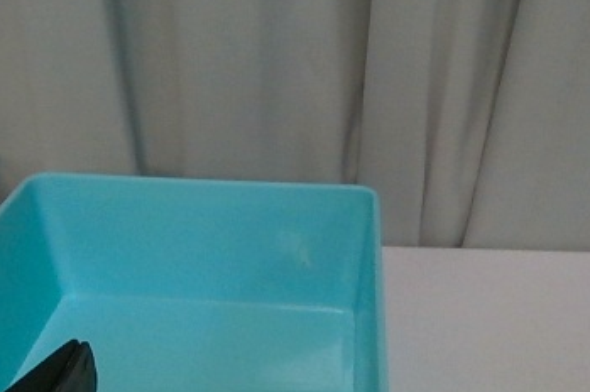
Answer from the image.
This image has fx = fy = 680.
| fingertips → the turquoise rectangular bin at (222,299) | 405 mm |
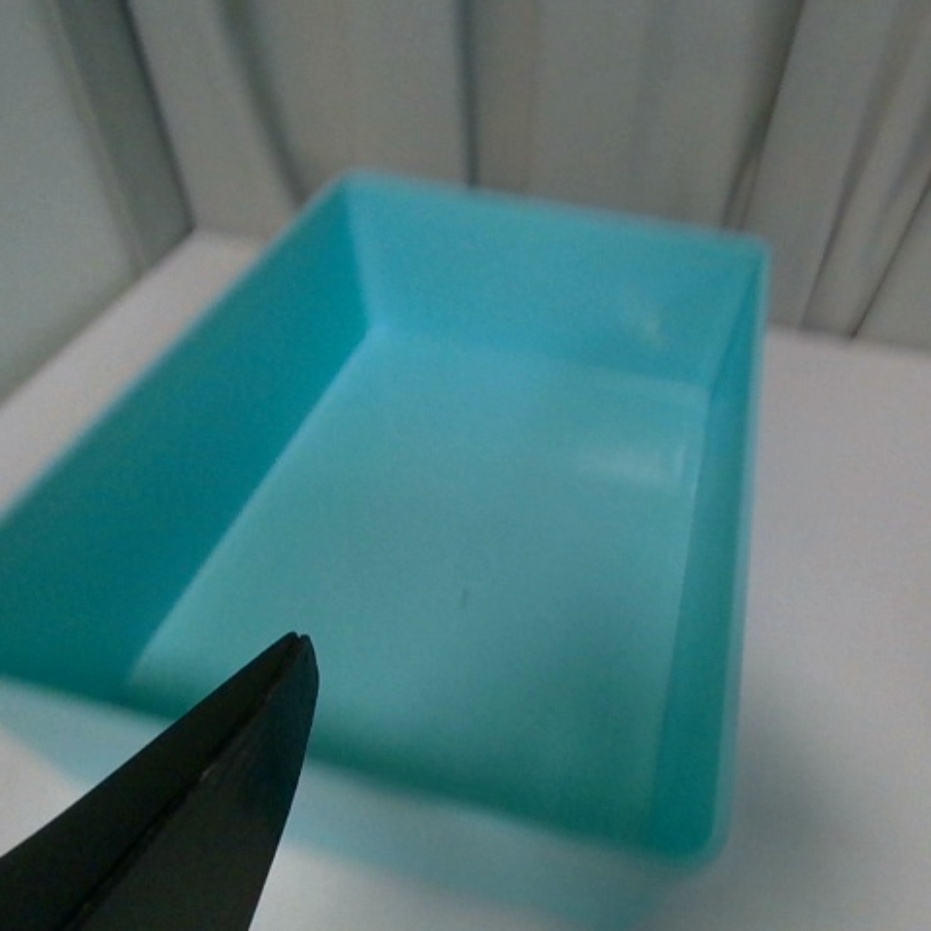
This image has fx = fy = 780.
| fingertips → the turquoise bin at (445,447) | 332 mm |
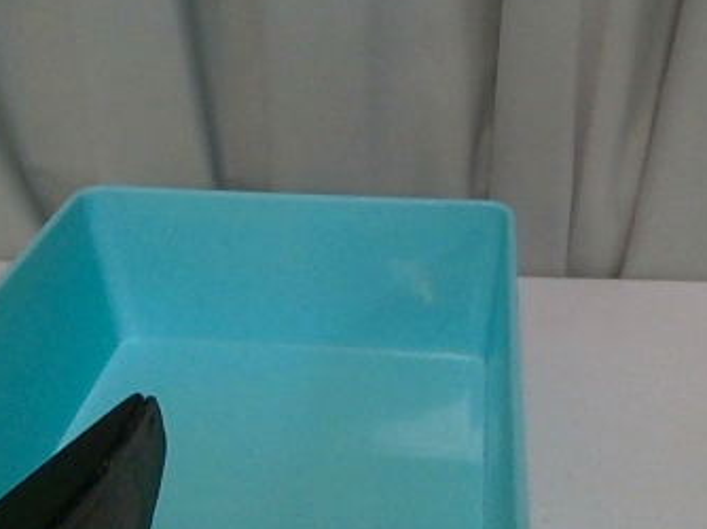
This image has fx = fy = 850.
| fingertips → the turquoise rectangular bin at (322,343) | 407 mm |
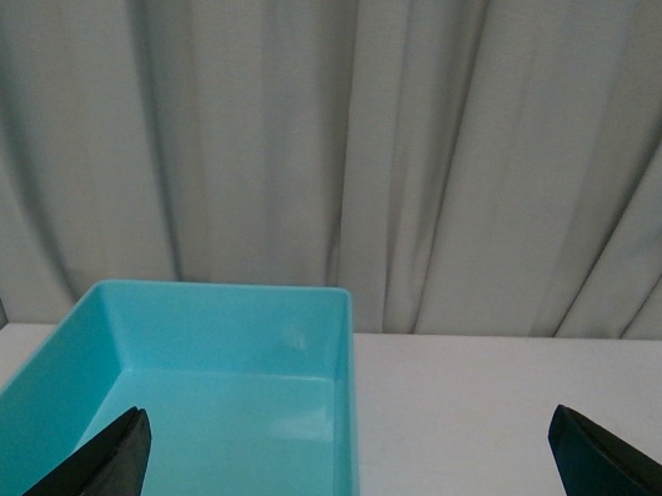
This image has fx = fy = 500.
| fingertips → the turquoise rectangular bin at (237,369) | 409 mm |
